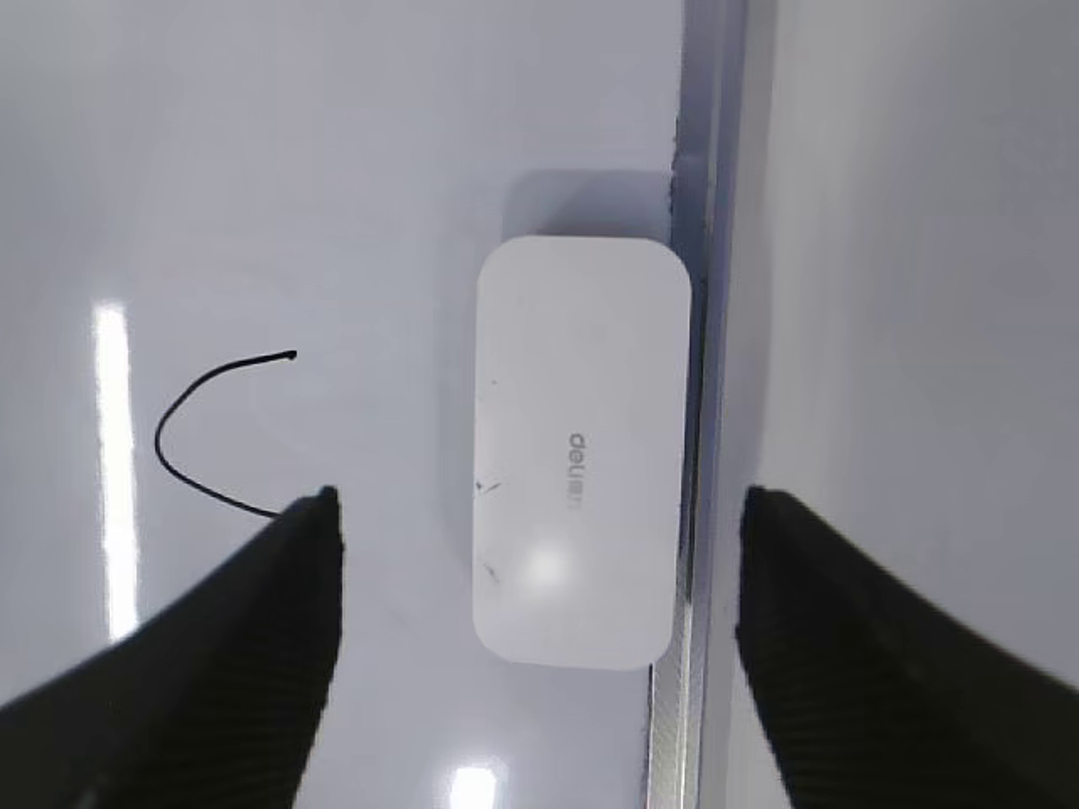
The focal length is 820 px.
Verify: width of the white eraser at 582,319 > 4 cm? Reply YES or NO. YES
Length of the white eraser at 582,319 in cm? 12.9 cm
